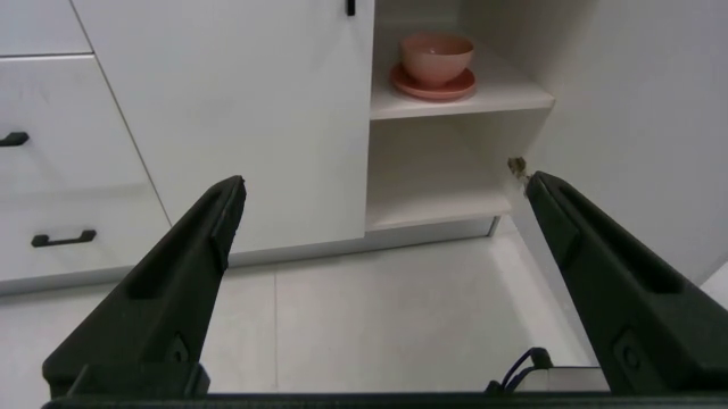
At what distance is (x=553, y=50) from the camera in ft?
2.23

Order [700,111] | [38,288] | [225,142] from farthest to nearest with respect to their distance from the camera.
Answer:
[38,288] → [225,142] → [700,111]

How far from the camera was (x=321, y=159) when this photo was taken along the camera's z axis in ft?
2.14

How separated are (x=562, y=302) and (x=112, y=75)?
929 millimetres

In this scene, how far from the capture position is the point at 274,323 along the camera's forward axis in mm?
759

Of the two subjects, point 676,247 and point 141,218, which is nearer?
point 676,247

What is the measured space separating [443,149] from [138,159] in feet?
2.29

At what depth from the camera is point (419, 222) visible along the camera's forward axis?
0.81 meters

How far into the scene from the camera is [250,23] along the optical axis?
500 millimetres

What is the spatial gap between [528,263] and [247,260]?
2.162ft

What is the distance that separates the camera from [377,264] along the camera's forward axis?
87.1 centimetres

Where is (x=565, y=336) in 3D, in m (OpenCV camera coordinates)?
(0.417, 0.259, 0.762)

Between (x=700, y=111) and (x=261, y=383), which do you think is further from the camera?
(x=261, y=383)

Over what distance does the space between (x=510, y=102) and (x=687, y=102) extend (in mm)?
261

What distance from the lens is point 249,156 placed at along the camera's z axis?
627 millimetres

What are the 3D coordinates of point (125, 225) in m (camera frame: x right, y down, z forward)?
(-0.434, 0.026, 0.678)

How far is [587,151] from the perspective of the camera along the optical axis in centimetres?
64.3

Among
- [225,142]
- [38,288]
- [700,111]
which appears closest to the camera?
[700,111]

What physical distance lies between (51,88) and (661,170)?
866mm

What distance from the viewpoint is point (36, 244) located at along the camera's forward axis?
657 mm

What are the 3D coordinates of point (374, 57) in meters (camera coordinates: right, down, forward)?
(0.025, -0.335, 0.809)

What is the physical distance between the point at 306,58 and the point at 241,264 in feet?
1.63

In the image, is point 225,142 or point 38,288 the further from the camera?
point 38,288
